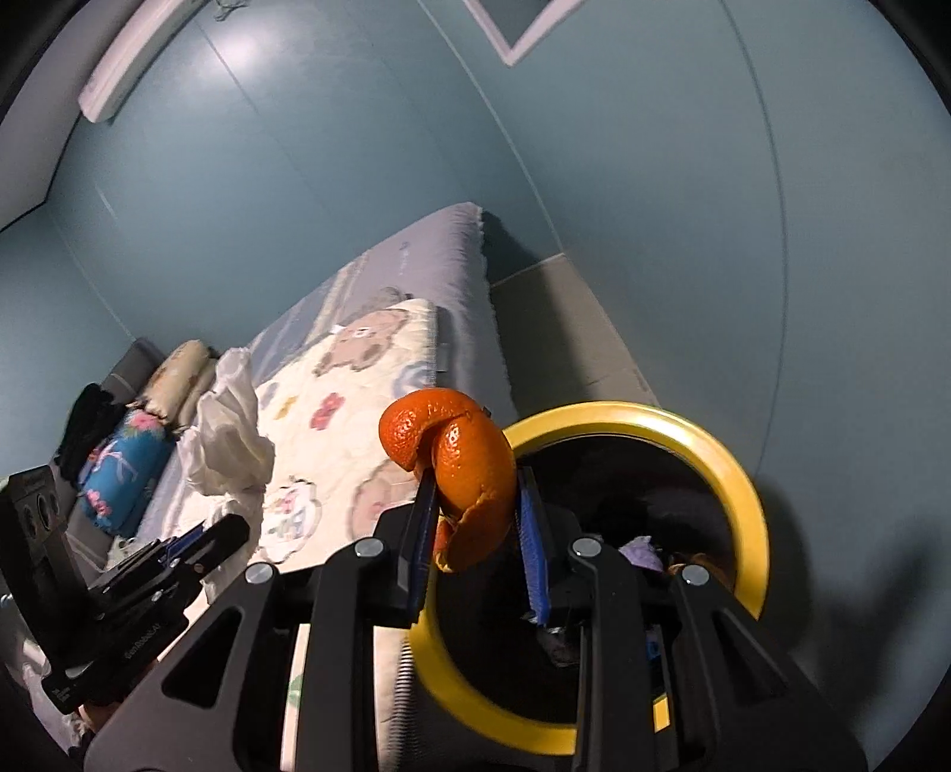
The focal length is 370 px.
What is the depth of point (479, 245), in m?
1.239
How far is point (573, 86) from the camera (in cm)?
34.3
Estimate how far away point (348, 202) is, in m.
1.442
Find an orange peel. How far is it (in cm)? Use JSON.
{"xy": [469, 459], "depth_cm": 11.0}
